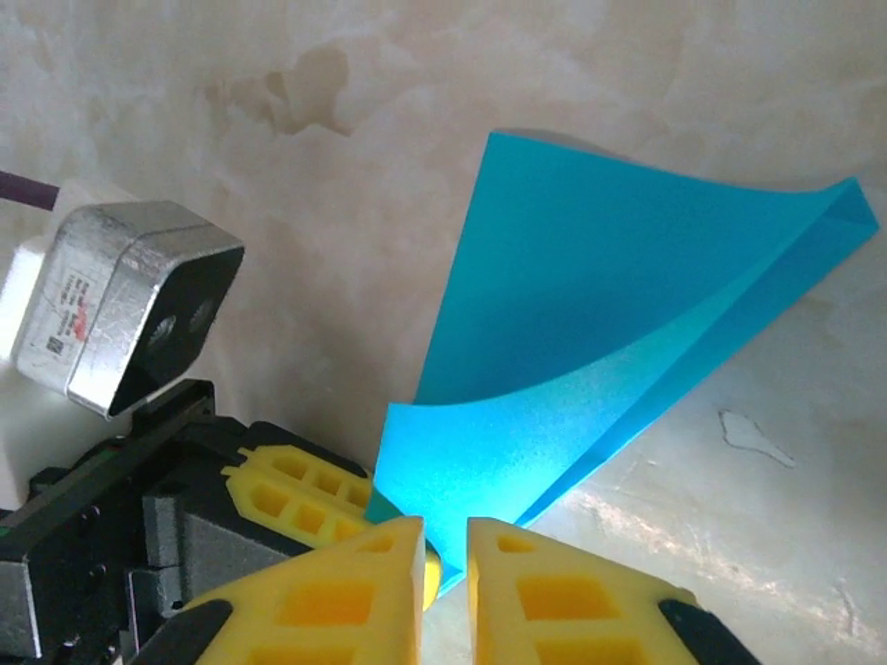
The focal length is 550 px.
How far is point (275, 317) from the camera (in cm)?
19.9
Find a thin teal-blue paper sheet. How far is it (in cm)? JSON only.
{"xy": [611, 277], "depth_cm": 12.5}
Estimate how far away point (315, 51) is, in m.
0.173
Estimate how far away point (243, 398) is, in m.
0.215
